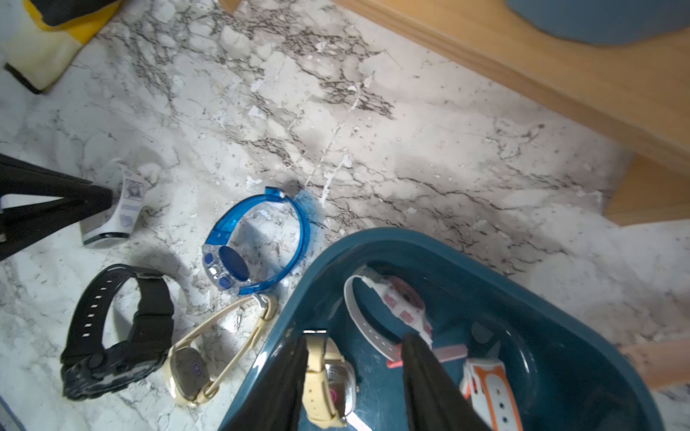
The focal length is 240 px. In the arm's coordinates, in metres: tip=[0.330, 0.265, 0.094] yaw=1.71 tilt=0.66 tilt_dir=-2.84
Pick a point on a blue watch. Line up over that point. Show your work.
Blue watch: pixel (226, 268)
Going straight down, the gripper lands at: (360, 312)
Gap right in the picture ≈ -0.091 m
Gap up in the picture ≈ 0.028 m
Picture right, in the arm's axes = (cos(yaw), sin(yaw)) = (cos(1.71), sin(1.71)) = (-0.139, 0.990)
Picture up, in the arm's axes = (-sin(yaw), cos(yaw)) = (-0.990, -0.139)
Move = gap right · picture right + gap up · picture up = -0.091 · (-0.139, 0.990) + 0.028 · (-0.990, -0.139) = (-0.015, -0.094) m
Target = tip + move = (0.330, 0.265) + (-0.015, -0.094) = (0.315, 0.171) m
Distance to move = √((-0.015)² + (-0.094)²) = 0.095 m
Lined up to begin with (within 0.02 m)? 0.095 ≥ 0.02, so no
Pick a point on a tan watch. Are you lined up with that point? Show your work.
Tan watch: pixel (322, 378)
Going straight down, the gripper lands at: (360, 312)
Gap right in the picture ≈ -0.017 m
Gap up in the picture ≈ -0.023 m
Picture right, in the arm's axes = (cos(yaw), sin(yaw)) = (cos(1.71), sin(1.71)) = (-0.139, 0.990)
Picture up, in the arm's axes = (-sin(yaw), cos(yaw)) = (-0.990, -0.139)
Move = gap right · picture right + gap up · picture up = -0.017 · (-0.139, 0.990) + (-0.023) · (-0.990, -0.139) = (0.025, -0.014) m
Target = tip + move = (0.330, 0.265) + (0.025, -0.014) = (0.355, 0.251) m
Distance to move = √(0.025² + (-0.014)²) = 0.029 m
Lined up (within 0.02 m)? 0.029 ≥ 0.02, so no
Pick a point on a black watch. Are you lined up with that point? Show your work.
Black watch: pixel (99, 370)
Going straight down, the gripper lands at: (360, 312)
Gap right in the picture ≈ -0.161 m
Gap up in the picture ≈ -0.031 m
Picture right, in the arm's axes = (cos(yaw), sin(yaw)) = (cos(1.71), sin(1.71)) = (-0.139, 0.990)
Picture up, in the arm's axes = (-sin(yaw), cos(yaw)) = (-0.990, -0.139)
Move = gap right · picture right + gap up · picture up = -0.161 · (-0.139, 0.990) + (-0.031) · (-0.990, -0.139) = (0.053, -0.155) m
Target = tip + move = (0.330, 0.265) + (0.053, -0.155) = (0.383, 0.110) m
Distance to move = √(0.053² + (-0.155)²) = 0.164 m
Lined up (within 0.02 m)? 0.164 ≥ 0.02, so no
